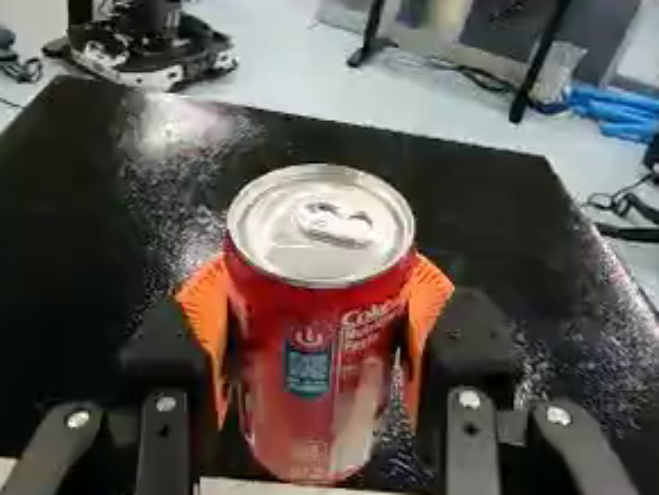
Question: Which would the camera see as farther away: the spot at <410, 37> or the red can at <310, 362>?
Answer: the spot at <410, 37>

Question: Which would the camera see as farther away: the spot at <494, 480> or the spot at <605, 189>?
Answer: the spot at <605, 189>

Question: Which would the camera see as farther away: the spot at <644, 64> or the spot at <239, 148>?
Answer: the spot at <644, 64>

